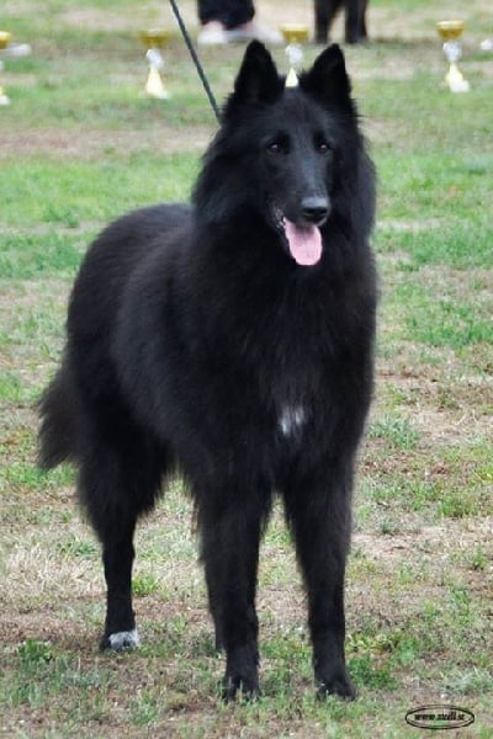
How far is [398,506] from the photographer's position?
276 inches

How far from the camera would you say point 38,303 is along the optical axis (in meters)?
10.6

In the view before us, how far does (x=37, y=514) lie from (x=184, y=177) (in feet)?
26.1

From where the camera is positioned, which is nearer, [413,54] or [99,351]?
[99,351]

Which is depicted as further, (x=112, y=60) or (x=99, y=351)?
(x=112, y=60)

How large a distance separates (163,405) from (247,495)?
42 centimetres

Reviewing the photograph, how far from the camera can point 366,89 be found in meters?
19.4

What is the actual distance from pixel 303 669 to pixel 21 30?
21.4 meters

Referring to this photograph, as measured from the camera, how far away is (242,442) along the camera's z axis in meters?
4.86

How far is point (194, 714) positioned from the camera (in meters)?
4.87

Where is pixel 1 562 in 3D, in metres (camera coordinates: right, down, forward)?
(-0.95, 0.75, 6.39)

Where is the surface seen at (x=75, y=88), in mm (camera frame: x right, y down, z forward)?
(-2073, -3420, 19891)

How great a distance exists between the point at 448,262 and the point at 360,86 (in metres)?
8.35

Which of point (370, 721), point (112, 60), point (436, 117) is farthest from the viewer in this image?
point (112, 60)

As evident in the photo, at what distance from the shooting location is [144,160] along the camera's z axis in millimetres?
15781

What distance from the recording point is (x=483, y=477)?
7.37m

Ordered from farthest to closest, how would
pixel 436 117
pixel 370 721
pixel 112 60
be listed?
pixel 112 60
pixel 436 117
pixel 370 721

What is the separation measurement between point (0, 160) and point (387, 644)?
11.3m

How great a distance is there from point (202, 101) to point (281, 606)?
1349 cm

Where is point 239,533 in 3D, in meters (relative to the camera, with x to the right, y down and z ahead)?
(-0.02, 0.49, 4.93)

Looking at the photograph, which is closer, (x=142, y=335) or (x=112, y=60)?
(x=142, y=335)

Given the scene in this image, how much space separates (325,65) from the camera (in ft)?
15.9

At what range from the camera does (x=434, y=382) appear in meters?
8.93
